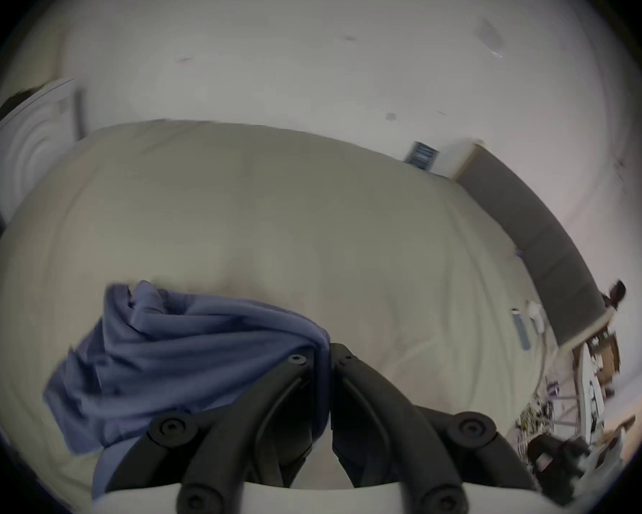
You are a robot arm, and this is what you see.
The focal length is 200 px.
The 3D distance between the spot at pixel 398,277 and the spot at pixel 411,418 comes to 35 centimetres.
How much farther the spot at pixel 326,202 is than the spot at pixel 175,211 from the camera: 15 centimetres.
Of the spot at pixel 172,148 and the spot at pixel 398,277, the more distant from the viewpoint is the spot at pixel 172,148.
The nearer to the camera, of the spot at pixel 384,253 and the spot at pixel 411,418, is the spot at pixel 411,418.
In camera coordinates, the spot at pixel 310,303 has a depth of 28 centimetres.
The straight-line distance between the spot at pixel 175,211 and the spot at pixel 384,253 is 42 centimetres.
